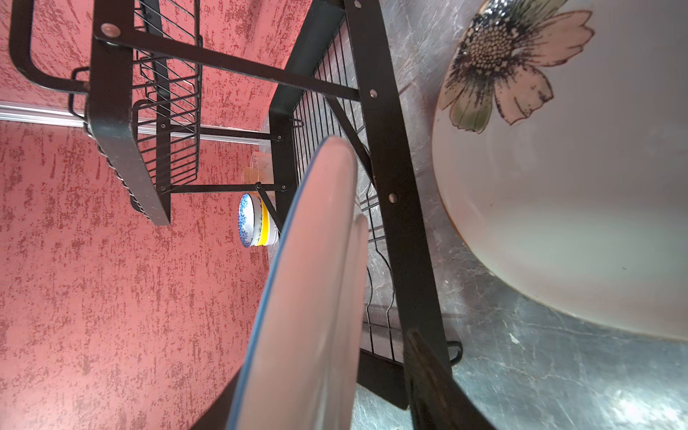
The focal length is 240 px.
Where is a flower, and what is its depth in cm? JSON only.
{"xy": [517, 36], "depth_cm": 15.5}
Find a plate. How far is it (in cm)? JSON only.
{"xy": [560, 130], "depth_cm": 14.1}
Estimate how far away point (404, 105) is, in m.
0.27
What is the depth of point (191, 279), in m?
0.73
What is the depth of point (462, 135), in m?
0.19
